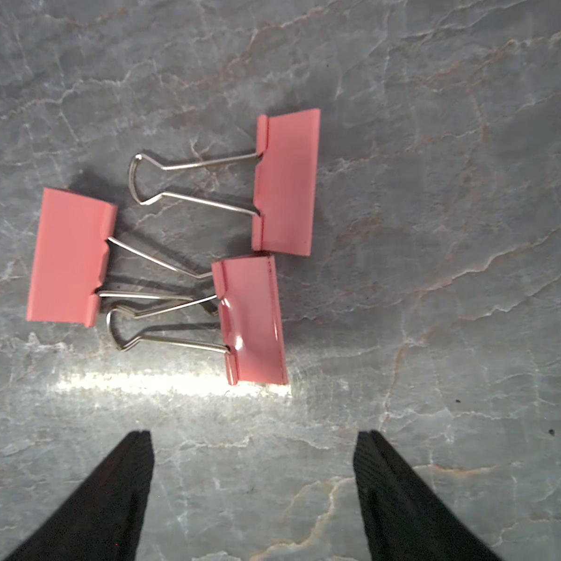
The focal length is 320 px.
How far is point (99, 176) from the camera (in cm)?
13.7
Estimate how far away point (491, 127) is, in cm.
13.3
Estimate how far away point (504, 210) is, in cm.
13.8
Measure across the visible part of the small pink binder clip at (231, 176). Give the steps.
Real size ≈ 7.9 cm
Endpoints: (129, 169), (315, 182)
Size in the image = √((315 - 129)² + (182 - 169)²) = 186 px
